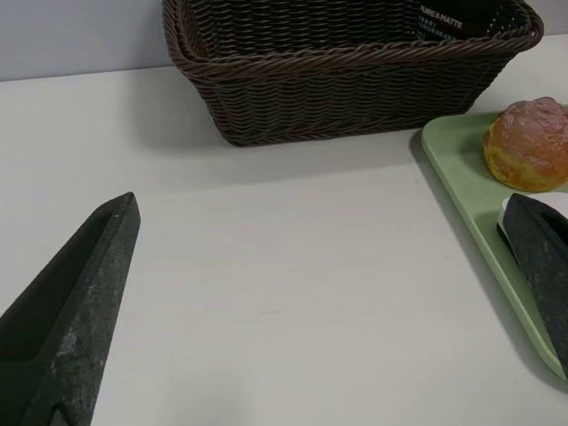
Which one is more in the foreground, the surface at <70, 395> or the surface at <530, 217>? the surface at <70, 395>
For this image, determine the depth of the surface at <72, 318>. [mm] 80 mm
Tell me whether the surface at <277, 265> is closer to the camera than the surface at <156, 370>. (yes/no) no
